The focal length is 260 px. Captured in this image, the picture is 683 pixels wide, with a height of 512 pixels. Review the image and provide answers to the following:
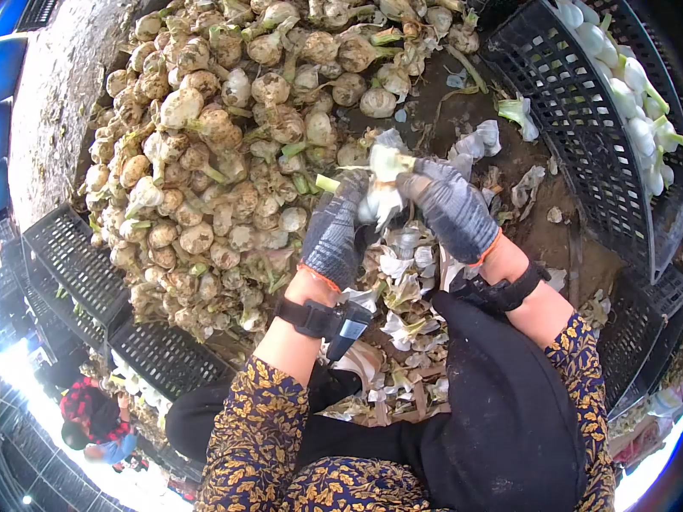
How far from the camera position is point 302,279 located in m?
0.265

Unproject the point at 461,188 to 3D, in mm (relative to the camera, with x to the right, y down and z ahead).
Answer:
(107, -58, 209)

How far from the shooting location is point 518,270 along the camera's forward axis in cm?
20.2

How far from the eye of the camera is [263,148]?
1.178 feet

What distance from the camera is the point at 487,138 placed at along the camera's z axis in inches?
13.72

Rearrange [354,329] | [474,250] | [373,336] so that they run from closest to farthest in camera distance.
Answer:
1. [474,250]
2. [354,329]
3. [373,336]

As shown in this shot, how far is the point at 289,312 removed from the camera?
26.1cm

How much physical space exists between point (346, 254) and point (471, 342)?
0.521 ft

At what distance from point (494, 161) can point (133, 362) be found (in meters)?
0.908

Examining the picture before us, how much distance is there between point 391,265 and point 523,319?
0.246 metres

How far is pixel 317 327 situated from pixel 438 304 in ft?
0.486

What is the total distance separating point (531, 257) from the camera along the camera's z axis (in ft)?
1.413

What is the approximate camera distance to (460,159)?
35.7 cm

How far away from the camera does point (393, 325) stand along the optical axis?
53.0 centimetres

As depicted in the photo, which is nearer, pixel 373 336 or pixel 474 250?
pixel 474 250

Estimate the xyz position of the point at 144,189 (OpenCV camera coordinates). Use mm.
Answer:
(-276, -95, 285)

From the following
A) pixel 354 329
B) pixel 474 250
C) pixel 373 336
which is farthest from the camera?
pixel 373 336

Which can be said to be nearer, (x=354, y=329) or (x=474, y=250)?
(x=474, y=250)

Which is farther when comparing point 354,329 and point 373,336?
point 373,336

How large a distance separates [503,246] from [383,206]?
0.403ft

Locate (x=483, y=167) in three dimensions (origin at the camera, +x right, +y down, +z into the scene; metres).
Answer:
(0.242, -0.146, 0.377)

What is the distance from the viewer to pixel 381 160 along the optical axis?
9.73 inches

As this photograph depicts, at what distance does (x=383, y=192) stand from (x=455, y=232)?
0.083 meters
